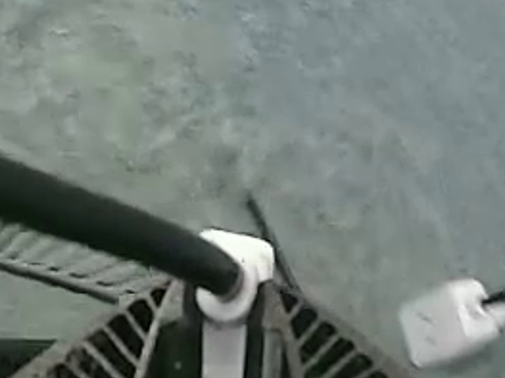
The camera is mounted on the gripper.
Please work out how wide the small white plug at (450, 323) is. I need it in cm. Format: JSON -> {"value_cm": 3.2}
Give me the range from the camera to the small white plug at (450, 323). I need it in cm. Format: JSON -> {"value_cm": 39.9}
